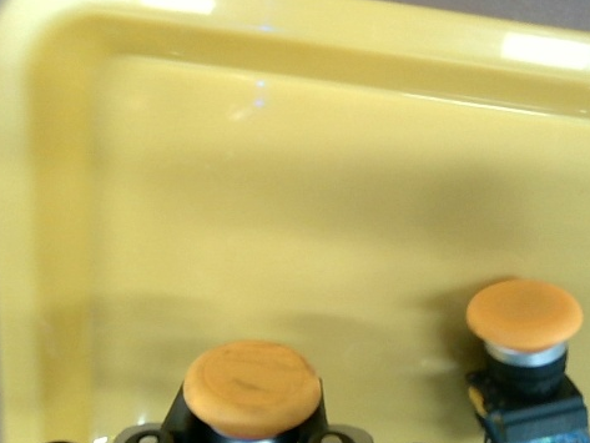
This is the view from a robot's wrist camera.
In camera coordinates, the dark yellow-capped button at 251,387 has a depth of 13 centimetres.
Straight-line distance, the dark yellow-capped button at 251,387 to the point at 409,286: 9 centimetres.
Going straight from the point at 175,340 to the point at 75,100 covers 10 centimetres.
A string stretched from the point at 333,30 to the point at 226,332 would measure 12 centimetres.
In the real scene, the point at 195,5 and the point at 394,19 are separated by 6 centimetres, point to point.
